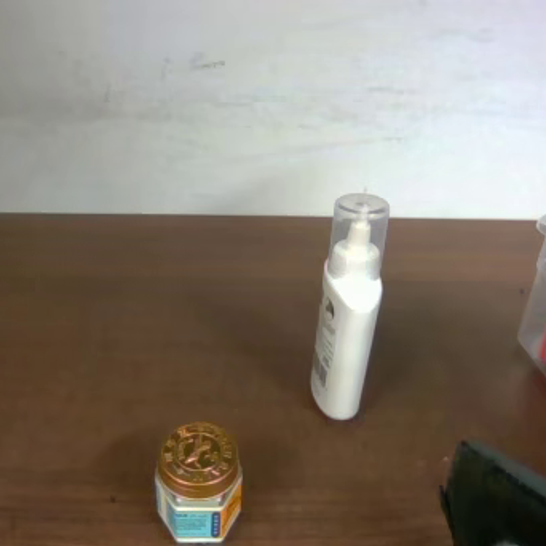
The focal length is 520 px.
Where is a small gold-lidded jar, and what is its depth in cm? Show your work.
Location: (197, 479)
Edge pixels: (198, 423), (198, 542)
Size in the image = 542 - 423 = 119 px
Actual size ≈ 5.9 cm
Depth = focal length · actual size / size in the image = 520 · 5.9 / 119 = 25.8 cm
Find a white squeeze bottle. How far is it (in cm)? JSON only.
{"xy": [350, 304], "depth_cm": 29.5}
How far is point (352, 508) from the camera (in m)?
0.28
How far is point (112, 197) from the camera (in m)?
0.64
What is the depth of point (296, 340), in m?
0.42
